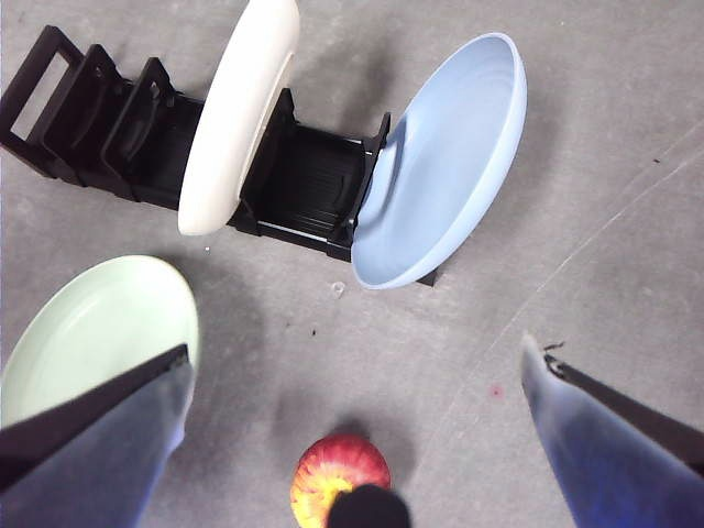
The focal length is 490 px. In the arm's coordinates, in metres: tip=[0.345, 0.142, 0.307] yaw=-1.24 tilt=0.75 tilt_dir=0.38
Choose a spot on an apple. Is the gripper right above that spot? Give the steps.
Apple: at (341, 472)
Spot straight below the gripper: (374, 424)
Gap right in the picture ≈ -0.021 m
Gap up in the picture ≈ -0.034 m
Picture right, in the arm's axes = (cos(yaw), sin(yaw)) = (cos(-1.24), sin(-1.24)) = (0.325, -0.946)
Picture up, in the arm's axes = (-sin(yaw), cos(yaw)) = (0.946, 0.325)
Move = gap right × picture right + gap up × picture up = -0.021 × (0.325, -0.946) + (-0.034) × (0.946, 0.325) = (-0.039, 0.009) m
Target = tip + move = (0.345, 0.142) + (-0.039, 0.009) = (0.306, 0.151) m
Distance to move = √((-0.039)² + 0.009²) = 0.040 m
Lined up (within 0.02 m)? 0.040 ≥ 0.02, so no
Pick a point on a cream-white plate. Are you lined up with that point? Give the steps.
Cream-white plate: at (242, 111)
Spot straight below the gripper: (374, 424)
Gap right in the picture ≈ -0.077 m
Gap up in the picture ≈ 0.168 m
Picture right, in the arm's axes = (cos(yaw), sin(yaw)) = (cos(-1.24), sin(-1.24)) = (0.325, -0.946)
Picture up, in the arm's axes = (-sin(yaw), cos(yaw)) = (0.946, 0.325)
Move = gap right × picture right + gap up × picture up = -0.077 × (0.325, -0.946) + 0.168 × (0.946, 0.325) = (0.134, 0.127) m
Target = tip + move = (0.345, 0.142) + (0.134, 0.127) = (0.479, 0.269) m
Distance to move = √(0.134² + 0.127²) = 0.185 m
Lined up (within 0.02 m)? 0.185 ≥ 0.02, so no
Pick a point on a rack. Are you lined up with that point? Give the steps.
Rack: at (308, 186)
Spot straight below the gripper: (374, 424)
Gap right in the picture ≈ -0.060 m
Gap up in the picture ≈ 0.210 m
Picture right, in the arm's axes = (cos(yaw), sin(yaw)) = (cos(-1.24), sin(-1.24)) = (0.325, -0.946)
Picture up, in the arm's axes = (-sin(yaw), cos(yaw)) = (0.946, 0.325)
Move = gap right × picture right + gap up × picture up = -0.060 × (0.325, -0.946) + 0.210 × (0.946, 0.325) = (0.179, 0.125) m
Target = tip + move = (0.345, 0.142) + (0.179, 0.125) = (0.524, 0.267) m
Distance to move = √(0.179² + 0.125²) = 0.218 m
Lined up (within 0.02 m)? 0.218 ≥ 0.02, so no
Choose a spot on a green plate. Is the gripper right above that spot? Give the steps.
Green plate: at (99, 320)
Spot straight below the gripper: (374, 424)
Gap right in the picture ≈ -0.241 m
Gap up in the picture ≈ 0.086 m
Picture right, in the arm's axes = (cos(yaw), sin(yaw)) = (cos(-1.24), sin(-1.24)) = (0.325, -0.946)
Picture up, in the arm's axes = (-sin(yaw), cos(yaw)) = (0.946, 0.325)
Move = gap right × picture right + gap up × picture up = -0.241 × (0.325, -0.946) + 0.086 × (0.946, 0.325) = (0.003, 0.256) m
Target = tip + move = (0.345, 0.142) + (0.003, 0.256) = (0.348, 0.398) m
Distance to move = √(0.003² + 0.256²) = 0.256 m
Lined up (within 0.02 m)? 0.256 ≥ 0.02, so no
